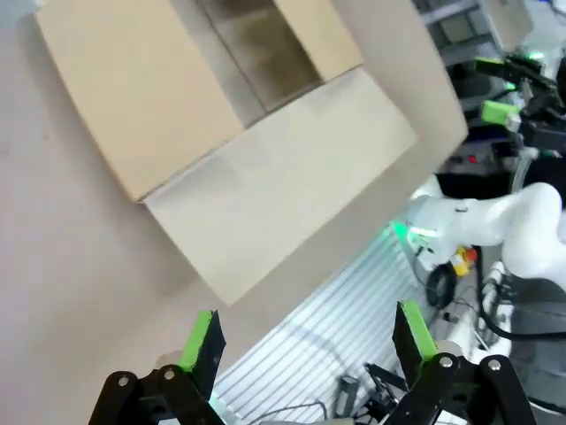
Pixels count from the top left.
Operator: Point column 346, row 53 nearer to the lens than point column 267, row 238?
Robot: No
Operator: Depth-wise, point column 271, row 282 or the box at column 266, row 169: which comes first?
Robot: The box at column 266, row 169
Operator: Find which of point column 330, row 364 and point column 211, row 226 lies farther from the camera.
Robot: Point column 330, row 364
Operator: depth from camera for point column 429, row 197
Use cm.
Robot: 79.5 centimeters
Operator: Estimate depth: point column 65, row 284. Use cm.
Robot: 33.2 centimeters
